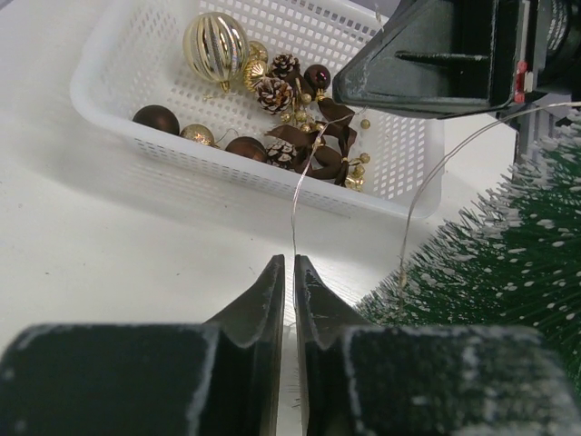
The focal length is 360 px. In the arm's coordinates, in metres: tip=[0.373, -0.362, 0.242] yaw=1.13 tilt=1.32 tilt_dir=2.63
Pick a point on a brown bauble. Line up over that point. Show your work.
Brown bauble: at (156, 117)
Spot straight below the gripper: (231, 331)
Offset right in the picture ≈ -0.094 m
Offset up in the picture ≈ 0.198 m
Picture right, in the arm's axes = (cos(yaw), sin(yaw)) = (cos(1.13), sin(1.13)) = (0.427, 0.904)
Picture up, in the arm's axes = (-sin(yaw), cos(yaw)) = (-0.904, 0.427)
Move = offset right · picture right + offset up · picture up = -0.094 · (0.427, 0.904) + 0.198 · (-0.904, 0.427) = (-0.219, 0.000) m
Goal = tip + move = (0.373, -0.362) + (-0.219, 0.000) = (0.154, -0.362) m
Length of the move = √((-0.219)² + 0.000²) = 0.219 m
Lined up before the move (within 0.02 m)? 0.219 ≥ 0.02, so no
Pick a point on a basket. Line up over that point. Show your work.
Basket: at (132, 68)
Spot straight below the gripper: (231, 331)
Offset right in the picture ≈ -0.125 m
Offset up in the picture ≈ 0.246 m
Picture right, in the arm's axes = (cos(yaw), sin(yaw)) = (cos(1.13), sin(1.13)) = (0.427, 0.904)
Picture up, in the arm's axes = (-sin(yaw), cos(yaw)) = (-0.904, 0.427)
Move = offset right · picture right + offset up · picture up = -0.125 · (0.427, 0.904) + 0.246 · (-0.904, 0.427) = (-0.276, -0.008) m
Goal = tip + move = (0.373, -0.362) + (-0.276, -0.008) = (0.097, -0.370) m
Length of the move = √((-0.276)² + (-0.008)²) = 0.276 m
Lined up before the move (within 0.02 m)? 0.276 ≥ 0.02, so no
